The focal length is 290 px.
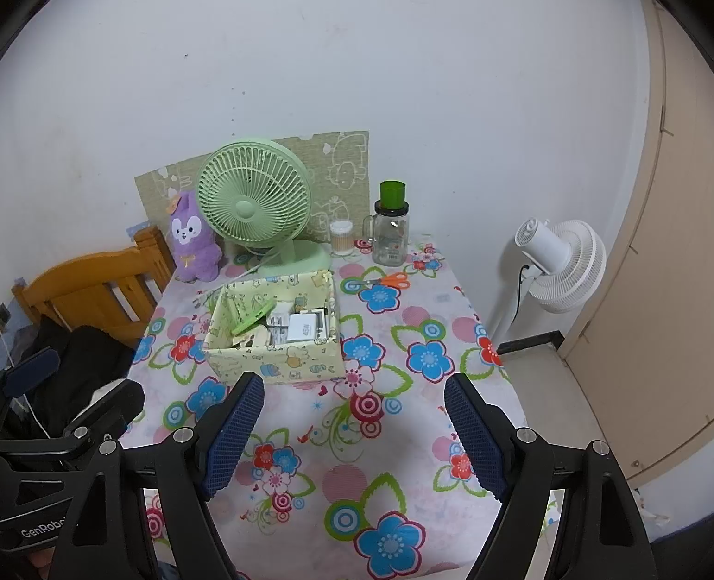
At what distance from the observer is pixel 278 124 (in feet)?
1.744

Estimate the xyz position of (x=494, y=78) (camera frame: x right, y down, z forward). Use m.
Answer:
(0.335, -0.520, 0.491)

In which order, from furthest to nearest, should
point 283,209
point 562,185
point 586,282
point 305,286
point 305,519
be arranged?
point 562,185 > point 586,282 > point 305,286 > point 283,209 > point 305,519

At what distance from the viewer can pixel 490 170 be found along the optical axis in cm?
65.9

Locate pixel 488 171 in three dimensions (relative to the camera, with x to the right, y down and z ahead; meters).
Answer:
(0.353, -0.321, 0.663)

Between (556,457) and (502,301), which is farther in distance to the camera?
(502,301)

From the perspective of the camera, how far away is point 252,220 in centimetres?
44.9

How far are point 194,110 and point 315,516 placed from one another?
77.1cm

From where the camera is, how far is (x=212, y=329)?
1.272ft

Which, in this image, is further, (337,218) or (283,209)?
(337,218)

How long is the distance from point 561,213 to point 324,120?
808mm

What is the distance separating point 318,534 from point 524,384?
1.244 metres

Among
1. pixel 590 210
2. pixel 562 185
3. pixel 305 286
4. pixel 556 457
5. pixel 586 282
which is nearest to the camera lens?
pixel 556 457

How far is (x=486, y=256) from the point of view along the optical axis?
0.848m

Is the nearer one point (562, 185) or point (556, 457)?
point (556, 457)

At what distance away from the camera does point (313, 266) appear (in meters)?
0.626

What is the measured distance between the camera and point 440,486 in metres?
0.289

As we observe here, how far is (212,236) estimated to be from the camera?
1.989 ft

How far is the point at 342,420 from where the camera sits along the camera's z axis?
37.3 cm

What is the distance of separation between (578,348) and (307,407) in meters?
1.365

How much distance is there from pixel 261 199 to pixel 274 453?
380mm

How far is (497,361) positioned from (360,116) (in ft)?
1.854

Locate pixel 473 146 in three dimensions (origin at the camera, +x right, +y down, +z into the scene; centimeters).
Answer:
(29.4, -36.6, 61.4)
